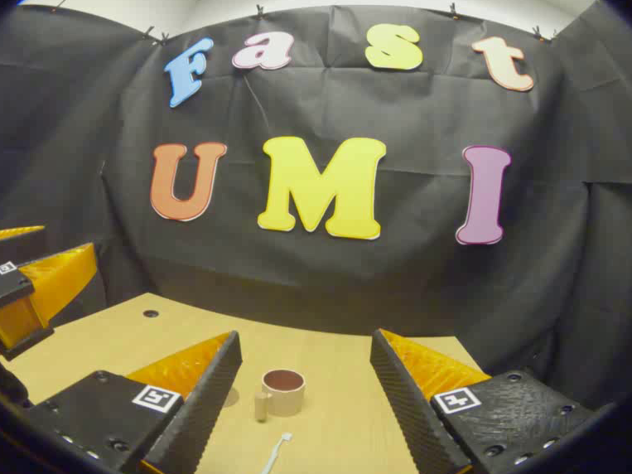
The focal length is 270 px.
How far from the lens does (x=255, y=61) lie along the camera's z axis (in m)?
0.784

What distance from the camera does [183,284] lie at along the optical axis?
2.768ft

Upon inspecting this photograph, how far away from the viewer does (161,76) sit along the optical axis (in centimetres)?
83.8

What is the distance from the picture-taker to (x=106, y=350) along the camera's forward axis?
44.9 cm

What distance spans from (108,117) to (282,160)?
0.823 metres

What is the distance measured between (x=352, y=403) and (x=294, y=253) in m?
0.474

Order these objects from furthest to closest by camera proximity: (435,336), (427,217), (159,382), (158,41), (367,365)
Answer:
(158,41) > (435,336) > (427,217) > (367,365) > (159,382)

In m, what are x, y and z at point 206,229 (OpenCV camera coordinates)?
(-0.347, -0.022, 0.807)

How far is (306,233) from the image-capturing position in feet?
2.447

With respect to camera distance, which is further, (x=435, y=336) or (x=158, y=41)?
(x=158, y=41)

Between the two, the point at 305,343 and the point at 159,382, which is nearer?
the point at 159,382

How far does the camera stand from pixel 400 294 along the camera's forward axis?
71.6 cm

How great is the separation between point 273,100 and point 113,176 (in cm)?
71.4

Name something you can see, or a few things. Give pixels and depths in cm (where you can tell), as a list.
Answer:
- white toothbrush (271,462)
- beige cup (284,394): 36.3 cm
- coaster (229,396)

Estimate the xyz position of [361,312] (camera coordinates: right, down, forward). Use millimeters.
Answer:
(133, 252, 751)

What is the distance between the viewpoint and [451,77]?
0.649 m

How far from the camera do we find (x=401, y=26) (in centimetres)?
66.4

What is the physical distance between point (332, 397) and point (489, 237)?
1.970 feet
